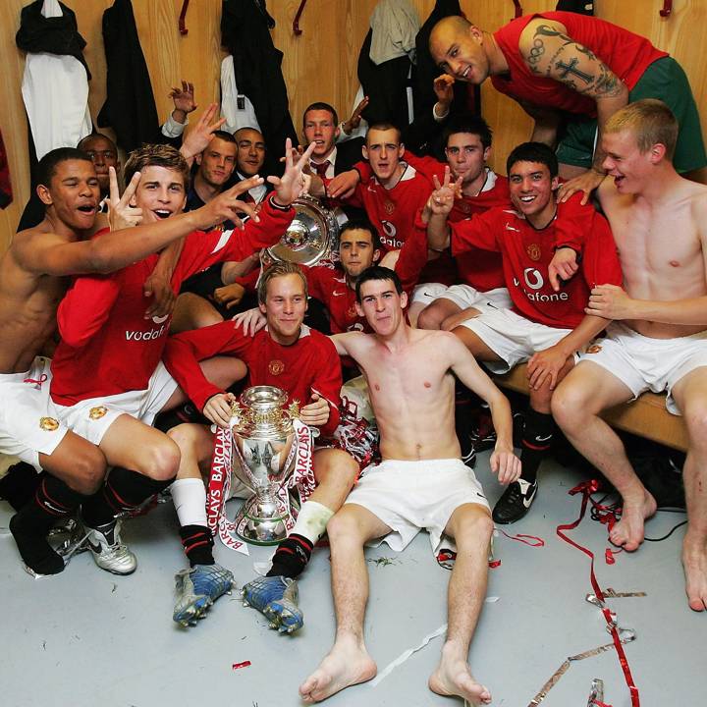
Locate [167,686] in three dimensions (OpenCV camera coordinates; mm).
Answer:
(-511, 916, 2086)

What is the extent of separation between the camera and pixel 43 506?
2533mm

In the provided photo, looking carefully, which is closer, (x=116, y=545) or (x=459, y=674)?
(x=459, y=674)

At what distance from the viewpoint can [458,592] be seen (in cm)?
223

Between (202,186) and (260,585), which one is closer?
(260,585)

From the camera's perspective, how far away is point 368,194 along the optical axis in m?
3.97

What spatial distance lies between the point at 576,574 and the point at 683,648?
0.43 m

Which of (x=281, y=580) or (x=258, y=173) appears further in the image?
(x=258, y=173)

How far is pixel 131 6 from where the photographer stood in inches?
168

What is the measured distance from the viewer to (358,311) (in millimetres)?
2883

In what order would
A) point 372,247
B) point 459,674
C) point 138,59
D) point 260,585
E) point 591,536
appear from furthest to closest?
point 138,59, point 372,247, point 591,536, point 260,585, point 459,674

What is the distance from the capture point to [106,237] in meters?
2.26

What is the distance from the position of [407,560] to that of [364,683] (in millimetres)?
628

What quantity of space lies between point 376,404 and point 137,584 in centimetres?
106

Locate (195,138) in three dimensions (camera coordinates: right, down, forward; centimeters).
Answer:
(-66, -90, 318)

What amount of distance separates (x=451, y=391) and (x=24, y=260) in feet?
5.09

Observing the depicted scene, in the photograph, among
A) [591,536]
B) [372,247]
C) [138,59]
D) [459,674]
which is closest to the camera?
[459,674]

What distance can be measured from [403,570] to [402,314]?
930 mm

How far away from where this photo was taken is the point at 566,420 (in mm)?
2785

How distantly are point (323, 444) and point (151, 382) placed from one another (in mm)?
715

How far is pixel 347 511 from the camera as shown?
2557mm

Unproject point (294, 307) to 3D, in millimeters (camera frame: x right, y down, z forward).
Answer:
(-224, -172, 2863)

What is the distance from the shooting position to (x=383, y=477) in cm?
274
